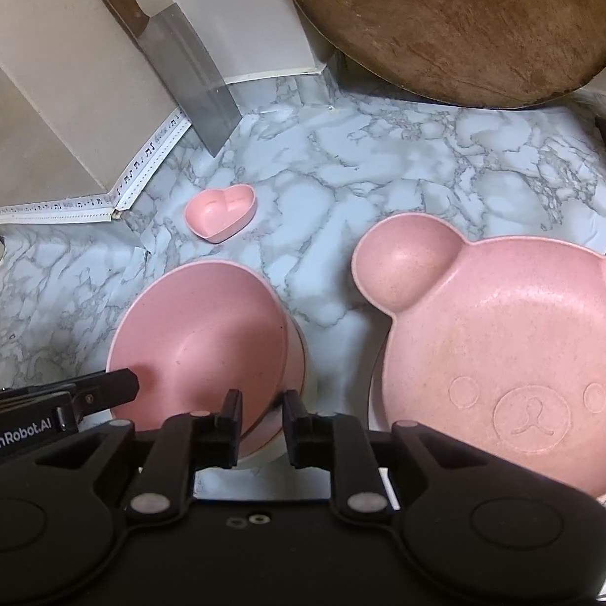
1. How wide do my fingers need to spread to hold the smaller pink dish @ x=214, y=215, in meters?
~0.07 m
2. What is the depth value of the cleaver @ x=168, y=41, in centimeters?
~32 cm
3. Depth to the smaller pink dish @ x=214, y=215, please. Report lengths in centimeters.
~36 cm
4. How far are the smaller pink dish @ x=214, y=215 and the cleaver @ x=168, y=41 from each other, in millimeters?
~215 mm
